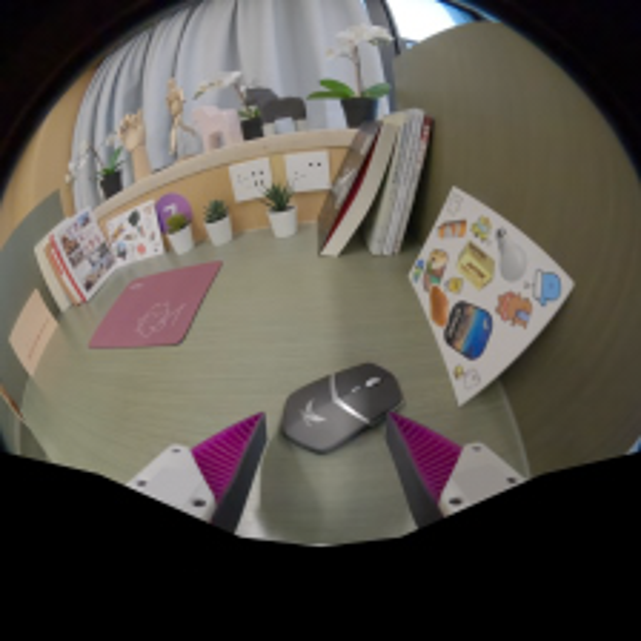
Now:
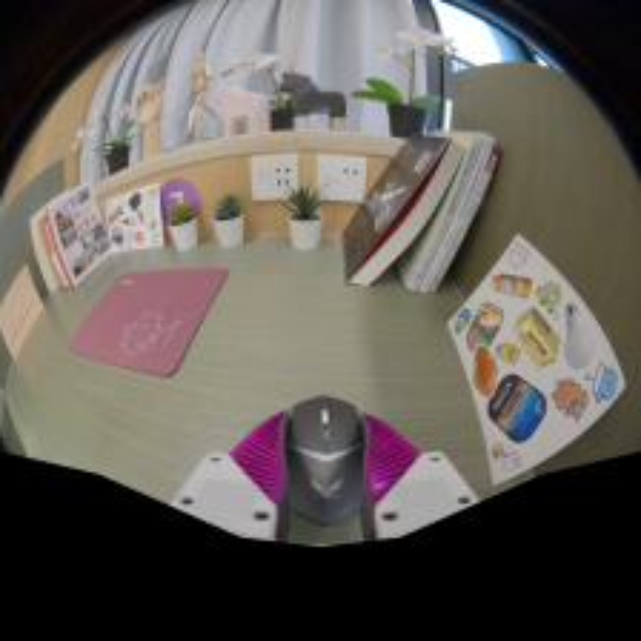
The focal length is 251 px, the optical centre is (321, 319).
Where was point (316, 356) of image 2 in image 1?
[293, 312]
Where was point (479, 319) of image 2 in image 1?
[430, 264]
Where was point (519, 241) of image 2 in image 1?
[454, 192]
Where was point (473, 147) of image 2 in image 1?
[405, 123]
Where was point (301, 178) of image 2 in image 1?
[274, 177]
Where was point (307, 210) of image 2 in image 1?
[281, 203]
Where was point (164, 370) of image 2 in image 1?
[174, 340]
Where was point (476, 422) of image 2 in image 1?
[436, 350]
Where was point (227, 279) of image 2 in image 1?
[221, 268]
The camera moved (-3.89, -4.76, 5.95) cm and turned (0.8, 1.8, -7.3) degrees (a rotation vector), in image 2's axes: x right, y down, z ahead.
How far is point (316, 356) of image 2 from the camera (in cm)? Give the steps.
Same point in image 1: (293, 312)
Lens distortion: small
Corrected for the turn = (293, 312) rotated by (-0.8, -1.8, 7.3) degrees = (286, 311)
Parallax in y = 311 − 356 = -45 px
Pixels from centre = 311 − 319 = -8 px
Depth = (focal length × move down − pixels from centre × move ahead) / parallax = (251 × (-4.76) − (-8) × 5.95) / (-45) = (-1194.76 − (-47.6)) / (-45) = -1147.16 / (-45) = 25.5 cm
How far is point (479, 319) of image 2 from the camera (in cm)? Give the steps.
Same point in image 1: (430, 264)
Lens distortion: too large to triangulate
Depth ≈ 23.9 cm
